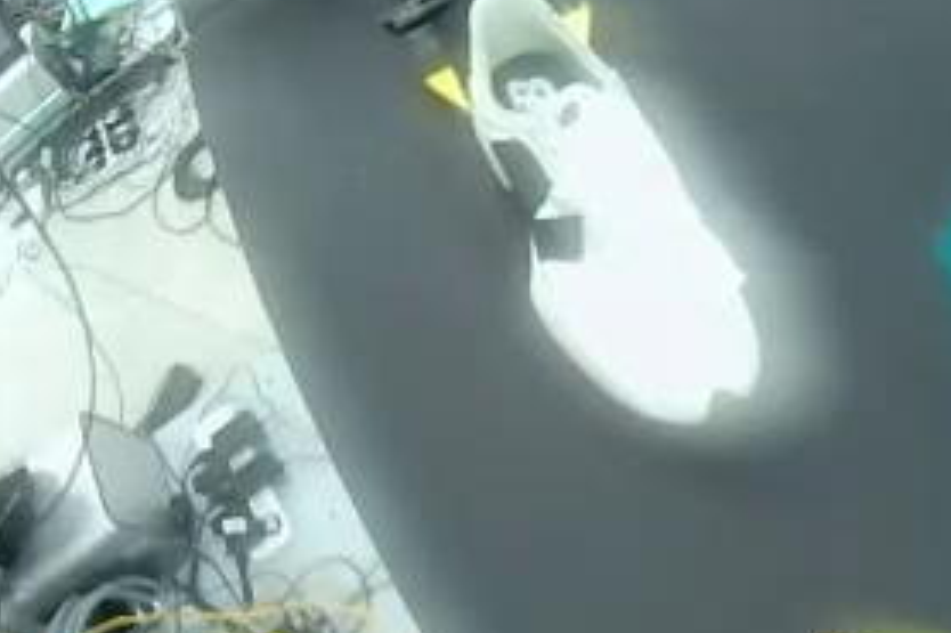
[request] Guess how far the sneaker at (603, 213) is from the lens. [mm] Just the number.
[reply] 374
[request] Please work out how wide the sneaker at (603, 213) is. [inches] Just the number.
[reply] 4
